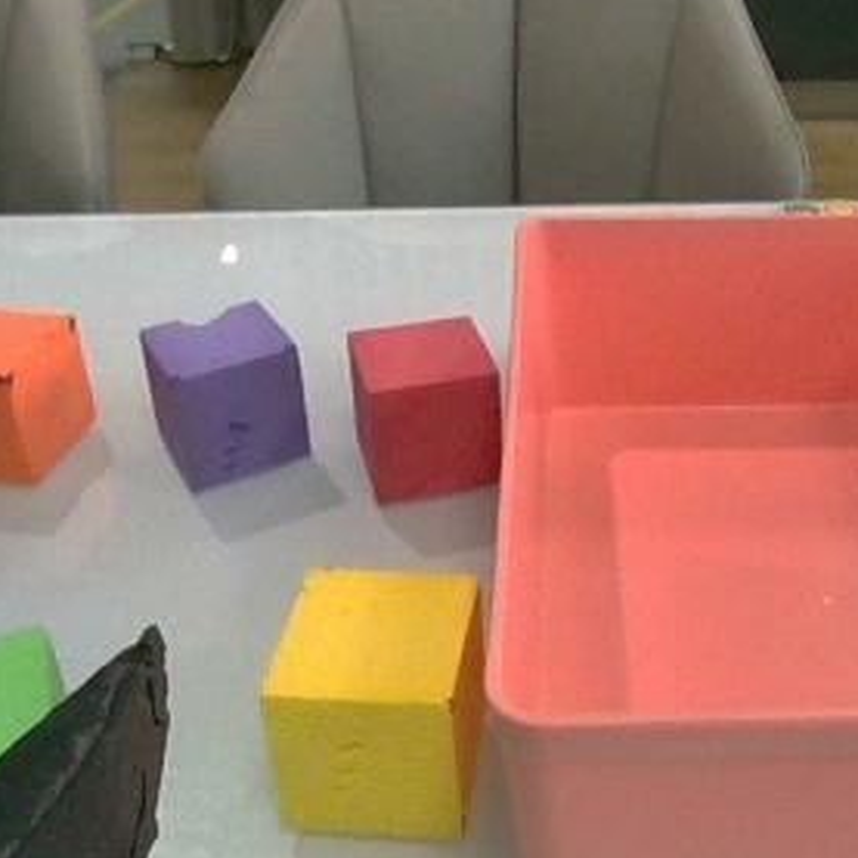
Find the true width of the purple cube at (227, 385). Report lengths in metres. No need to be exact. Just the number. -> 0.07
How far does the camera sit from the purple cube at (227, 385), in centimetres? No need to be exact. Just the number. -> 56
